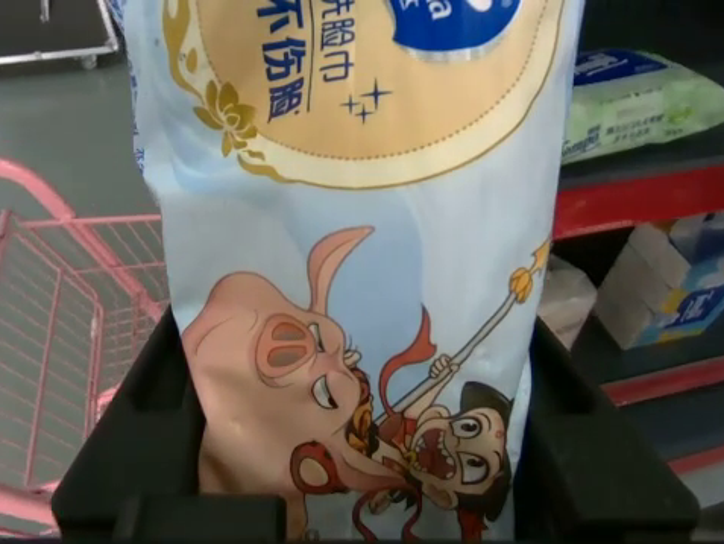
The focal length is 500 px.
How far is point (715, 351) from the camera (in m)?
0.778
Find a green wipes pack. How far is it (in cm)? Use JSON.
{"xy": [645, 101], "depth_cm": 35.9}
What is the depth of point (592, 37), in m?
0.541
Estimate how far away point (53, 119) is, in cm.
207.9
